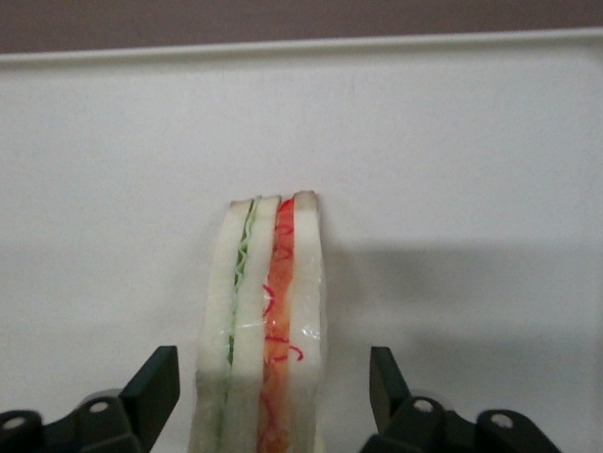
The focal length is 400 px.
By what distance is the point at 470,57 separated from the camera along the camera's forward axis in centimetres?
19.8

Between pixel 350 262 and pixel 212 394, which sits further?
pixel 350 262

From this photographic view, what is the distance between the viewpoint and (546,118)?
0.198 meters

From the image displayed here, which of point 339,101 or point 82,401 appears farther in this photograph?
point 82,401

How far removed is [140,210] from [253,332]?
0.110m

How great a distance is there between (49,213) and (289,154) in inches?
5.43

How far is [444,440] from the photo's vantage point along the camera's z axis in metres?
0.098

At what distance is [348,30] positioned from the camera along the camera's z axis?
0.660 ft

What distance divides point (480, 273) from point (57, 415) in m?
0.257

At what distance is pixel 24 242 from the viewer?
0.224 m

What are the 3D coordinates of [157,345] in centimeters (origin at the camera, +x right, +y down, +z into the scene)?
(-8.2, 6.8, 22.5)

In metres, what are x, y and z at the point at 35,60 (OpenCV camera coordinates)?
(-0.142, -0.088, 0.213)

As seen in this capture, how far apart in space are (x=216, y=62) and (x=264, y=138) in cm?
4.6

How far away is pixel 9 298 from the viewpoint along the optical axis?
0.749 feet

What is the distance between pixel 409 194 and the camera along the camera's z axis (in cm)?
20.7

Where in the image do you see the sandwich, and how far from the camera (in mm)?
[268, 327], 149 mm

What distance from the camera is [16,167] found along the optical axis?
0.720 ft

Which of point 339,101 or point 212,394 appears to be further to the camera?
point 339,101
